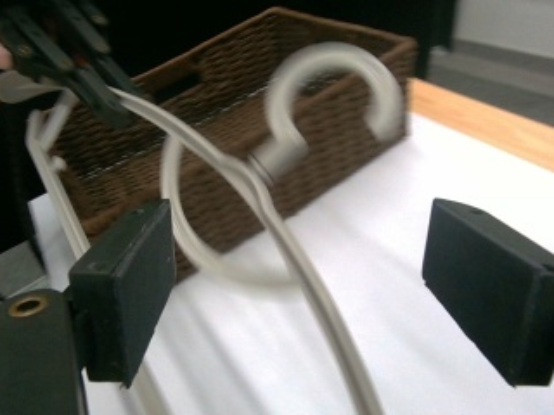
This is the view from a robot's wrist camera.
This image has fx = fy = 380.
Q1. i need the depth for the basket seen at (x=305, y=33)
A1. ~0.535 meters

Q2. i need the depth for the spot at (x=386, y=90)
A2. ~0.407 meters

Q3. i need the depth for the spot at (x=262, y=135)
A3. ~0.350 meters

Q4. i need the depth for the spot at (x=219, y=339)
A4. ~0.336 meters

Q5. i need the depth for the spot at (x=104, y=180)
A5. ~0.524 meters

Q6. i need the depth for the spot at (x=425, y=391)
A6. ~0.281 meters

